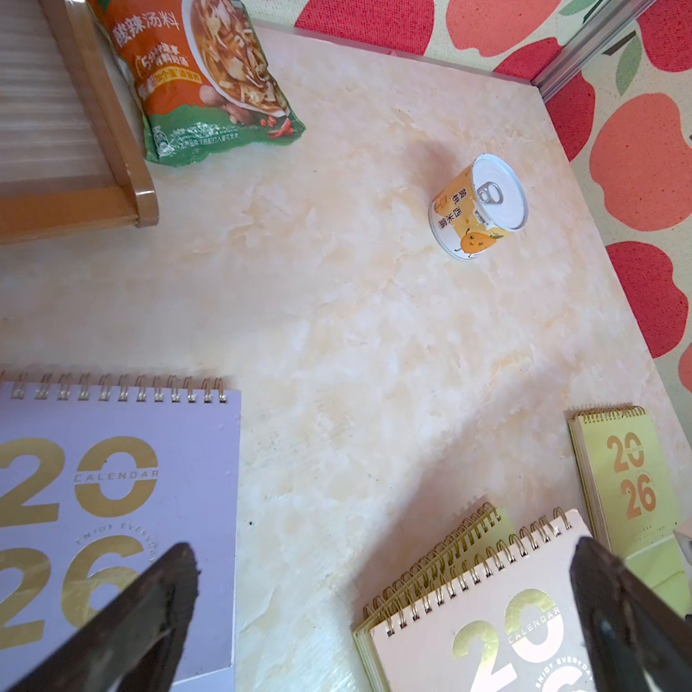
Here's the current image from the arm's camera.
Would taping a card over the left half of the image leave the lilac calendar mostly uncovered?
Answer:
no
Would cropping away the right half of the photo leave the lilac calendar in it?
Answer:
yes
